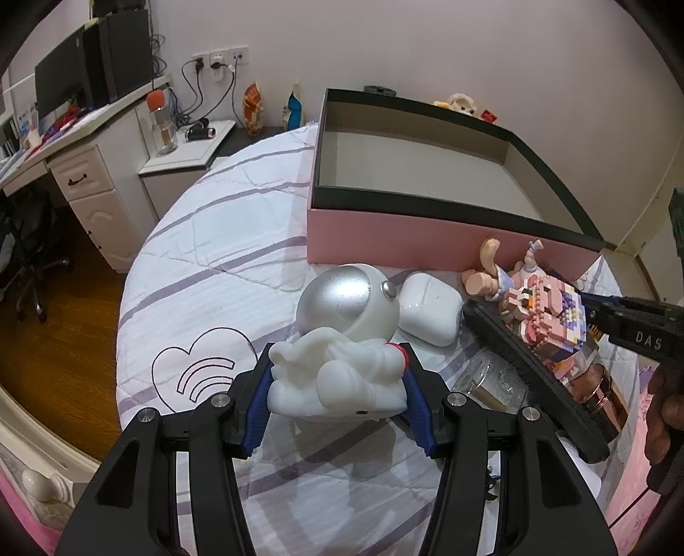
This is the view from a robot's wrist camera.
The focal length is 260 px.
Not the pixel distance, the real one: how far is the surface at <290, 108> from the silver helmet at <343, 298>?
971 mm.
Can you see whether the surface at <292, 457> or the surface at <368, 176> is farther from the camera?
The surface at <368, 176>.
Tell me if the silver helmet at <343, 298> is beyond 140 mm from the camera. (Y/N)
N.
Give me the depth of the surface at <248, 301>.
152 mm.
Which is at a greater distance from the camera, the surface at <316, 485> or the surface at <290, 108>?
The surface at <290, 108>.
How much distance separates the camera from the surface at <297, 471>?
101 mm.
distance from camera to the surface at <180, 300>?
145 mm.
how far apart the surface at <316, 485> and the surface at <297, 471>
12 mm.
